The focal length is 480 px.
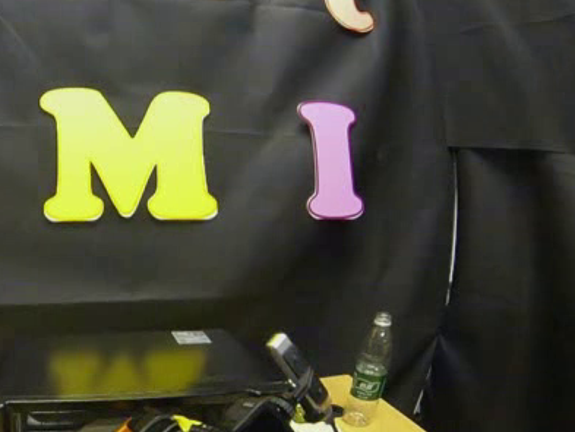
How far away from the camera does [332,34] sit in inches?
41.53

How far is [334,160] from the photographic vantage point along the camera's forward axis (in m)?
1.008

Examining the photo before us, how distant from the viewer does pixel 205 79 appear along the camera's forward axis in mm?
894

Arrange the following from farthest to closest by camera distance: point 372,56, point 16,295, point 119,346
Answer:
point 372,56
point 16,295
point 119,346

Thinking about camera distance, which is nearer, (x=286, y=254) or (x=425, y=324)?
(x=286, y=254)

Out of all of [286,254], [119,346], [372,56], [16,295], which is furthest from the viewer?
[372,56]

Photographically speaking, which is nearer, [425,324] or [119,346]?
[119,346]

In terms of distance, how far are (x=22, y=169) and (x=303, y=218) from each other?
546 mm

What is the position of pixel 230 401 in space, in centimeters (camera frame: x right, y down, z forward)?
(-4.6, 20.5, 43.1)

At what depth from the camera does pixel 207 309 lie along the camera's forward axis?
84.5cm

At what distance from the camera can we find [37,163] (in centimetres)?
70.4

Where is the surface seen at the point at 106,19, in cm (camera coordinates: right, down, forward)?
(-28.7, -43.7, 78.7)

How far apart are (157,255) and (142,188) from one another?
13.9 cm

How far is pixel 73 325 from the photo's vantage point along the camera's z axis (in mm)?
714

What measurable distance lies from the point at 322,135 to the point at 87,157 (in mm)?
495

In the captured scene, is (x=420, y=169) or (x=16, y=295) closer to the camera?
(x=16, y=295)

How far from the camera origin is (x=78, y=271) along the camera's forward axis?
2.384 feet

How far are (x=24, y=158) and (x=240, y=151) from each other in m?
0.409

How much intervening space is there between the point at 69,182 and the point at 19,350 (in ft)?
1.244

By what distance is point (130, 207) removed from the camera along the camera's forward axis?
0.790 metres

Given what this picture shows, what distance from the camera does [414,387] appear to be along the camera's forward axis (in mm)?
1097

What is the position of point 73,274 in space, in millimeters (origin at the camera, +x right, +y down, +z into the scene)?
(-360, 111, 722)

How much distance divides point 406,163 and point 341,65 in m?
0.279
